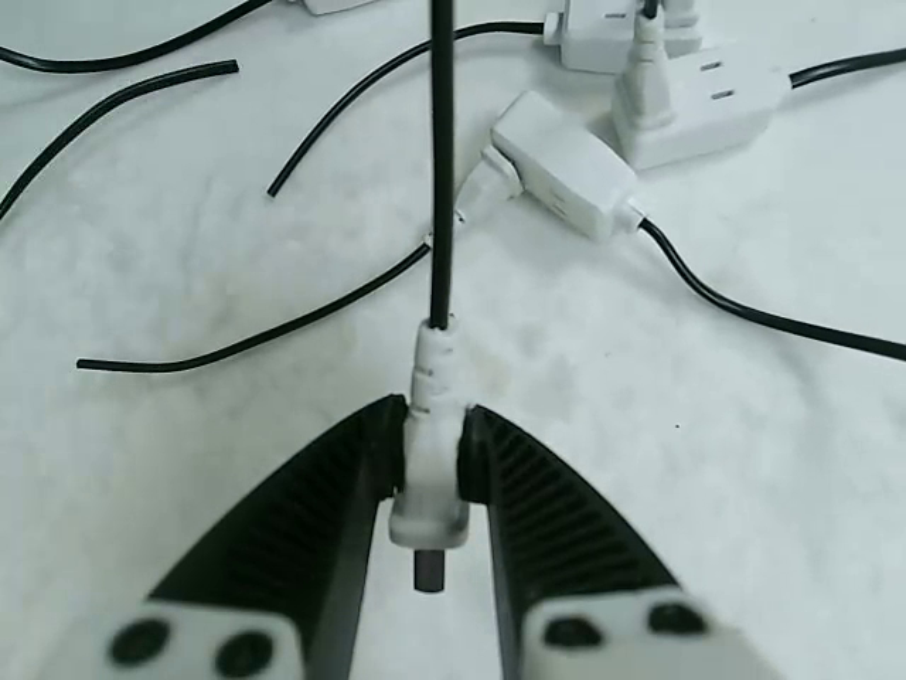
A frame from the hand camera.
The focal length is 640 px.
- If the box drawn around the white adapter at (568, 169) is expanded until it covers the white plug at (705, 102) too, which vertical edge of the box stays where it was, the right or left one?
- Left.
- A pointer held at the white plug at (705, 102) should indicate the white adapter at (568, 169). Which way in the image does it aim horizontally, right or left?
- Left.
